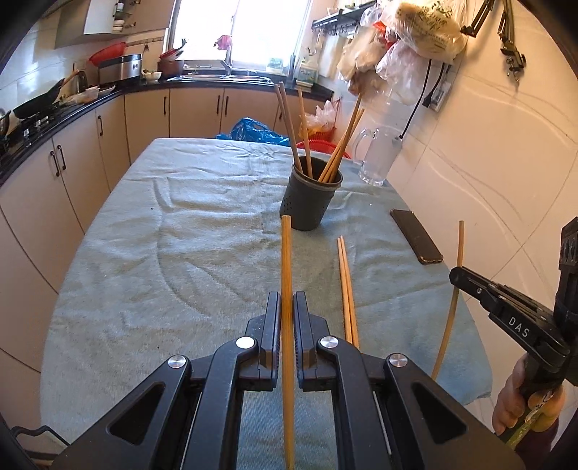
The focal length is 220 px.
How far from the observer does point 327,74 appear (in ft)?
4.065

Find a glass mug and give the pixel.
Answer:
(378,159)

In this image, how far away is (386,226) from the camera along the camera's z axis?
17.54 inches

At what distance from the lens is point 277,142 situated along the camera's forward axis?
80.3 centimetres

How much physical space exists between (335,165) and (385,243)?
0.602 feet

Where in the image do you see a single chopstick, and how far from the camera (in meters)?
(286, 260), 0.138 meters

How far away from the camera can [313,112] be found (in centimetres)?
132.6

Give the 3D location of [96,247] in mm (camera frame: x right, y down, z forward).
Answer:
(-284, 9, 241)

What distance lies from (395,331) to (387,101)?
90.2cm

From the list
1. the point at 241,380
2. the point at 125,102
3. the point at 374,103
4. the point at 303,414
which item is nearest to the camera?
the point at 241,380

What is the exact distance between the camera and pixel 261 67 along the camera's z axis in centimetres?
146.9

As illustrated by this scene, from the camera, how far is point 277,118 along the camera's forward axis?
133.1cm

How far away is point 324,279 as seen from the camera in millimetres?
311

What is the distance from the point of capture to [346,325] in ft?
0.849

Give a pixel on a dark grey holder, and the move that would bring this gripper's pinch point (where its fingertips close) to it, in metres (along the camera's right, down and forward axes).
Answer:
(310, 201), offset (0.034, -0.094, 0.197)

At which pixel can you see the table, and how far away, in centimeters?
(173, 253), 27.8 centimeters

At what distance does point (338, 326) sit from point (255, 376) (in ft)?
0.716

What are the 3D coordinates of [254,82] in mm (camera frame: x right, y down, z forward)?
(-211, -1031, 1168)

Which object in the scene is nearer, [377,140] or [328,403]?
[328,403]

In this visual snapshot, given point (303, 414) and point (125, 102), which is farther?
point (125, 102)

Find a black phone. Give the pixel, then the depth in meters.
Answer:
[415, 237], 0.432 meters

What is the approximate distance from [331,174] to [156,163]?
1.254 feet
